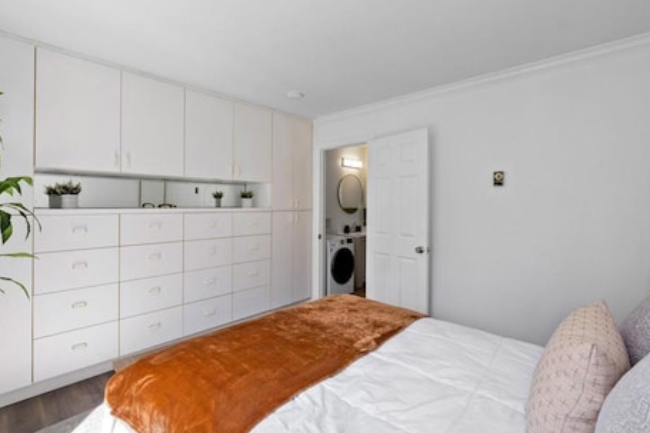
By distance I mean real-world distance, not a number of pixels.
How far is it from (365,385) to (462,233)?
2.11 meters

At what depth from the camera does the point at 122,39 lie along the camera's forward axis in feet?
7.30

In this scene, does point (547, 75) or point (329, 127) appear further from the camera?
point (329, 127)

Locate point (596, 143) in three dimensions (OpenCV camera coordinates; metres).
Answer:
(1.93, -0.52, 2.44)

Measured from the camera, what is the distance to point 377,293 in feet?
11.8

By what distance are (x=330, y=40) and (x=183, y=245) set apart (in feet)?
7.02

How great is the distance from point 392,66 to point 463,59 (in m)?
0.53

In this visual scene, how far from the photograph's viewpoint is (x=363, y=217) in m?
5.63

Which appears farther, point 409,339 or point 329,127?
point 329,127

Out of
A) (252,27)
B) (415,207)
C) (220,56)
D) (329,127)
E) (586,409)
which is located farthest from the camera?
(329,127)

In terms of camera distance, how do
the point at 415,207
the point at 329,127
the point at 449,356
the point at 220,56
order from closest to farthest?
the point at 449,356, the point at 220,56, the point at 415,207, the point at 329,127

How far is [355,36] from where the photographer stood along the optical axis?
2.21 meters

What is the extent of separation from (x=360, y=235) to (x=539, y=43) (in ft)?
10.6

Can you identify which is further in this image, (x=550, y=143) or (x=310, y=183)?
(x=310, y=183)

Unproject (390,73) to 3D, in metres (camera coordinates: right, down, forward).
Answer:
(0.55, -1.21, 2.82)

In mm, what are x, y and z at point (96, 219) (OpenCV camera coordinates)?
(-1741, 16, 2541)

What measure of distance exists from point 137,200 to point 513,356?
313 cm

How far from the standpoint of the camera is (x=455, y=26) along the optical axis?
2.09 meters

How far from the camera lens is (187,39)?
2233 millimetres

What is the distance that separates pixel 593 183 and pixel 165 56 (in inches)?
129

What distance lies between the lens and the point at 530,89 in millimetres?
2695

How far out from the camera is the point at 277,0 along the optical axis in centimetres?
180

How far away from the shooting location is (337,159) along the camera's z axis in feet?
16.4
